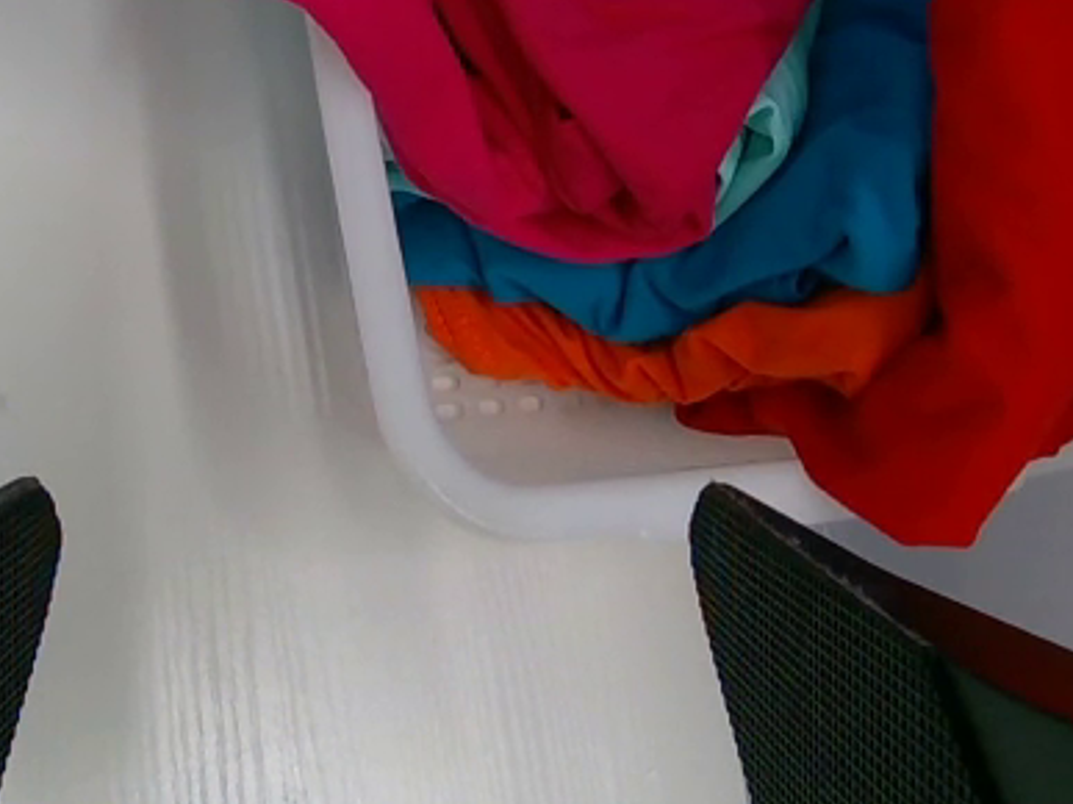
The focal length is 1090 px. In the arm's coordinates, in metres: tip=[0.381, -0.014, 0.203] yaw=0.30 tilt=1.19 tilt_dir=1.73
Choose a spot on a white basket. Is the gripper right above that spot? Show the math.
White basket: at (503, 442)
Going straight down, the gripper lands at: (167, 611)
Offset right in the image ≈ 0.108 m
Offset up in the image ≈ 0.060 m
Image right, in the arm's axes = (cos(yaw), sin(yaw)) = (cos(0.30), sin(0.30)) = (0.955, 0.296)
Image up, in the arm's axes = (-sin(yaw), cos(yaw)) = (-0.296, 0.955)
Move = offset right × image right + offset up × image up = 0.108 × (0.955, 0.296) + 0.060 × (-0.296, 0.955) = (0.085, 0.089) m
Goal = tip + move = (0.381, -0.014) + (0.085, 0.089) = (0.466, 0.075) m
Length of the move = √(0.085² + 0.089²) = 0.123 m
Lined up (within 0.02 m)? 0.123 ≥ 0.02, so no
